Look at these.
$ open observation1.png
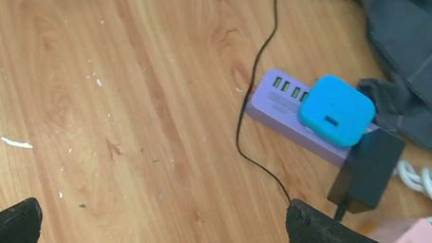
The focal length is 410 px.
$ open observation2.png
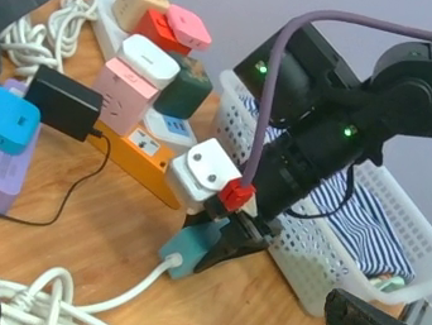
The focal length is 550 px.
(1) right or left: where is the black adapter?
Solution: left
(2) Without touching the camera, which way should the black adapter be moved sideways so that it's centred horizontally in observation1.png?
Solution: left
